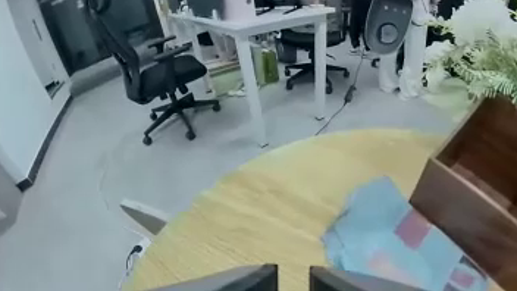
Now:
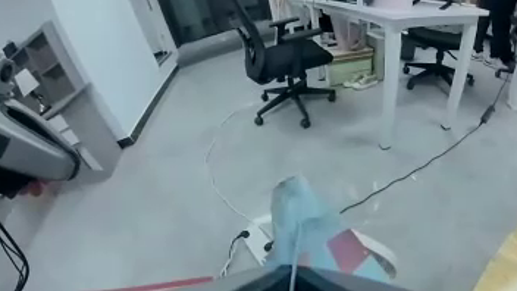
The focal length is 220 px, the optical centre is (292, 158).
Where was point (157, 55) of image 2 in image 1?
[49, 86]
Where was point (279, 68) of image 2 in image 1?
[156, 87]
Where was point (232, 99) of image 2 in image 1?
[125, 121]
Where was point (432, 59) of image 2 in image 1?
[307, 59]
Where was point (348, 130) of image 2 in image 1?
[231, 135]
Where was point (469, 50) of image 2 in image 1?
[323, 45]
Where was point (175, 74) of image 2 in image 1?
[69, 104]
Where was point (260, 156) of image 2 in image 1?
[150, 174]
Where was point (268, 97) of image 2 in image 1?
[156, 116]
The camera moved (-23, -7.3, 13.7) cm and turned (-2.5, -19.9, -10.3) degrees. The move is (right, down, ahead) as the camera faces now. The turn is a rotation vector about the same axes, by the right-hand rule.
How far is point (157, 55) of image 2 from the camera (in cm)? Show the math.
Match in image 1: (49, 86)
Lens distortion: too large to triangulate
Depth by eye ≈ 335.3 cm
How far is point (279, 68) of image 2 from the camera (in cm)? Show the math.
Match in image 1: (156, 87)
Lens distortion: too large to triangulate
Depth by eye ≈ 134.9 cm
